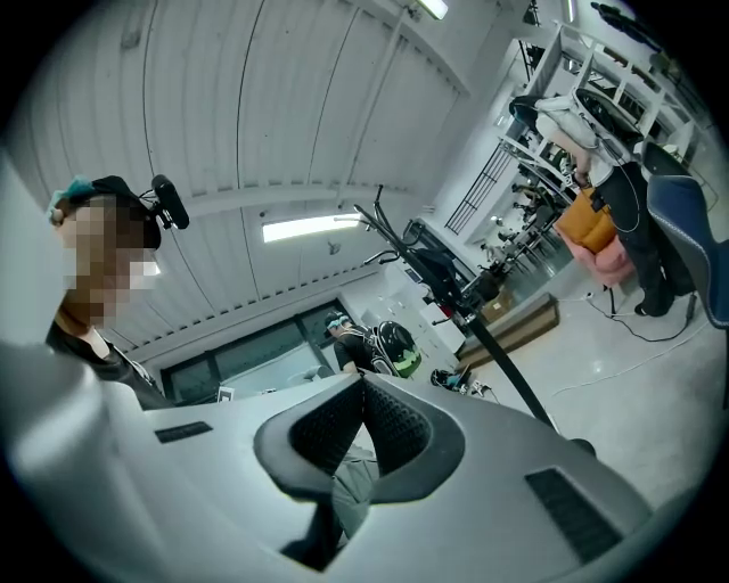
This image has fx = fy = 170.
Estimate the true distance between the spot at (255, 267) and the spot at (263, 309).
roughly 2.7 ft
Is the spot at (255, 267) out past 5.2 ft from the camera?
yes
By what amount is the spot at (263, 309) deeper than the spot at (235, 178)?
roughly 4.7 ft
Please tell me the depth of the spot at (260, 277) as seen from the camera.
roughly 7.2 ft
